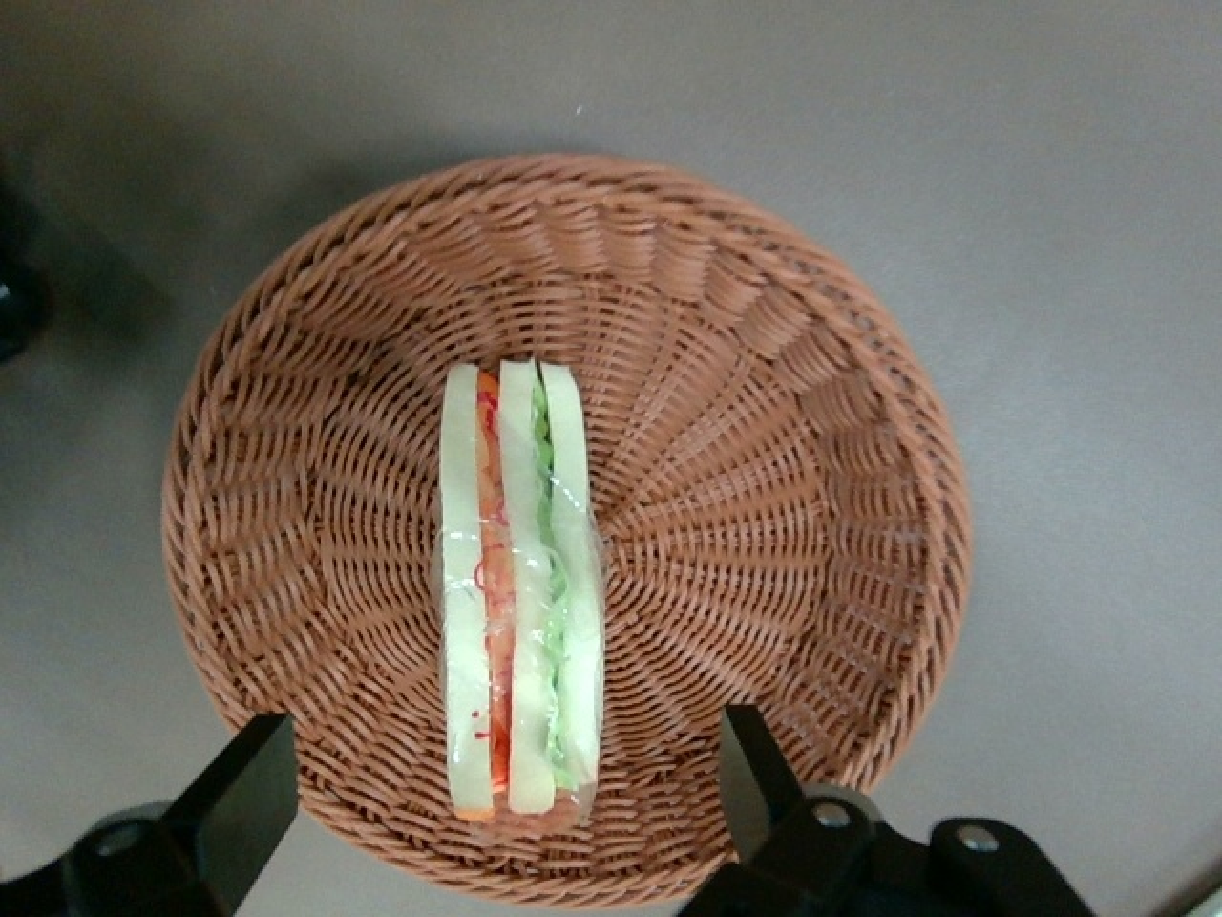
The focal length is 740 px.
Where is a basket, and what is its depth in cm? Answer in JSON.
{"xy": [804, 495], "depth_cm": 29.9}
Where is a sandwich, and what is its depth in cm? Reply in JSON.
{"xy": [516, 598], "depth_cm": 22.7}
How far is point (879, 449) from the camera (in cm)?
26.5
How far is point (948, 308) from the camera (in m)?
0.291
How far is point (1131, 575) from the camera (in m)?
0.317
